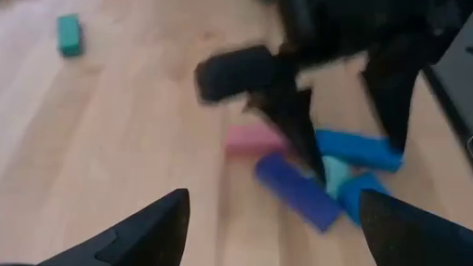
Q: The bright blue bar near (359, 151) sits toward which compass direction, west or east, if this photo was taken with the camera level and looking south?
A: West.
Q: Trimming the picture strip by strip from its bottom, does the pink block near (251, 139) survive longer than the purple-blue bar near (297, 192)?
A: Yes.
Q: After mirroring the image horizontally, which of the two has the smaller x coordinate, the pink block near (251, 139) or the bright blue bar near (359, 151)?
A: The bright blue bar.
